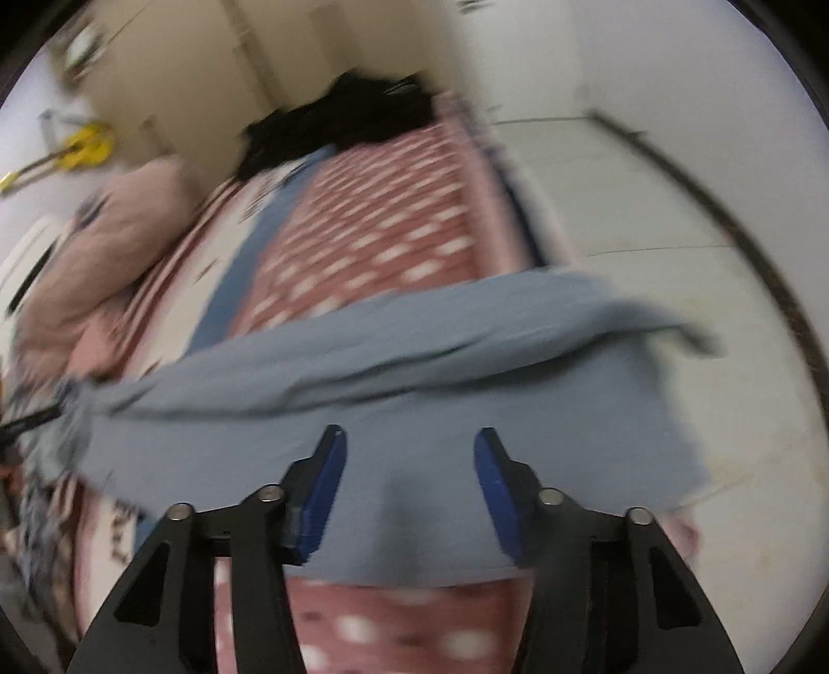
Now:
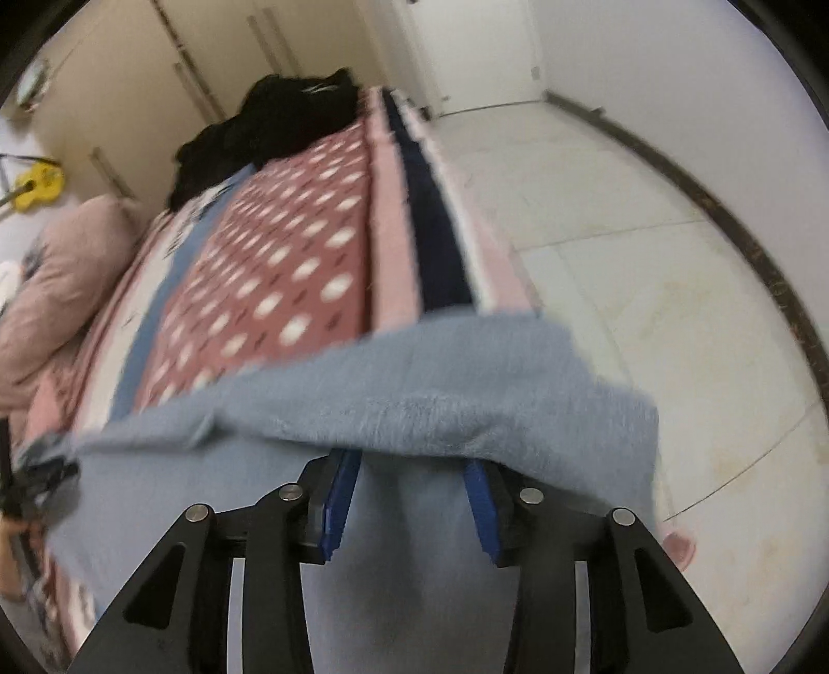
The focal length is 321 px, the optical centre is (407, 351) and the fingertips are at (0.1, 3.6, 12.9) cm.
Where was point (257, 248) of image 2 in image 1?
[362, 215]
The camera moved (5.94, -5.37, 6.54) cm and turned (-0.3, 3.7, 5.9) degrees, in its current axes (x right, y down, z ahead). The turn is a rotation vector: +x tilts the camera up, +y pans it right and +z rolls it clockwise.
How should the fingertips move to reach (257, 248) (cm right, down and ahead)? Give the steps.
Same point in image 1: (362, 215)
Lens distortion: too large to triangulate
Depth by eye ≈ 28.7 cm
Right of the camera ≈ -15.1 cm
Down from the camera ≈ -10.4 cm
Offset = (right, down, depth) - fingertips = (-15.1, -10.4, 28.7) - (0.1, 3.6, 12.9) = (-15.2, -14.0, 15.8) cm
Between the fingers? no
